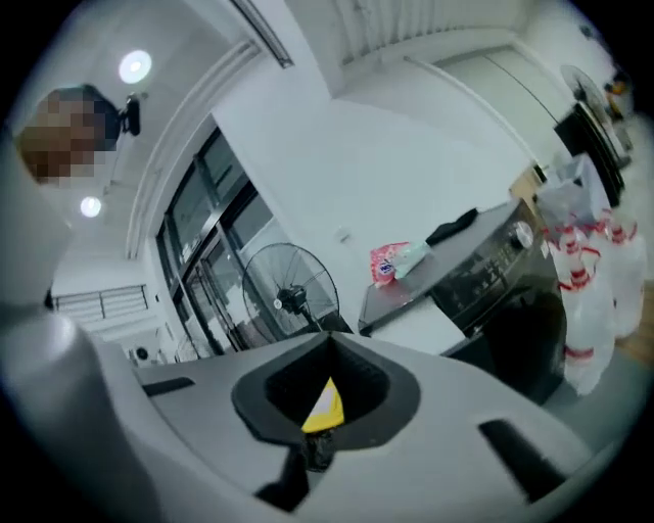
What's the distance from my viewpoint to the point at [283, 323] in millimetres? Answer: ~1712 mm
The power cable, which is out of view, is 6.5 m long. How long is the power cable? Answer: 6.5 m
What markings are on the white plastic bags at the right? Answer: Red markings
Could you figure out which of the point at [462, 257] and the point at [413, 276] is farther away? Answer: the point at [413, 276]
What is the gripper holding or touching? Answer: Possibly a small yellow and white item
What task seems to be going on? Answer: It's unclear, but someone seems to be using a gripper in a room with appliances and fans.
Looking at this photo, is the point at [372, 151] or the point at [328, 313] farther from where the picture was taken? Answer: the point at [328, 313]
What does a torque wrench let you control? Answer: How tightly a fastener is turned
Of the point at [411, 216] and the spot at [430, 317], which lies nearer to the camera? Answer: the spot at [430, 317]
